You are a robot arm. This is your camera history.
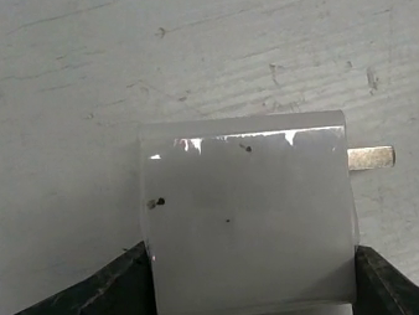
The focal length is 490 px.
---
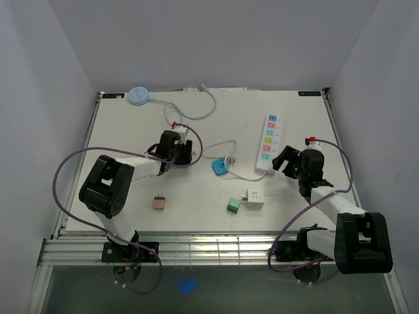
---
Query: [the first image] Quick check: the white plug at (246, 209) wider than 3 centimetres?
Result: yes
